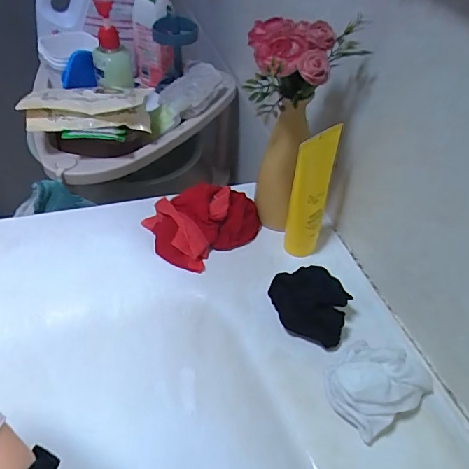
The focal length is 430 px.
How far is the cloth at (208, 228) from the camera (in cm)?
50.9
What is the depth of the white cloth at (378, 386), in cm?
36.6
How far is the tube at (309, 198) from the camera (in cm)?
45.7
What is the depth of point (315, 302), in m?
0.41
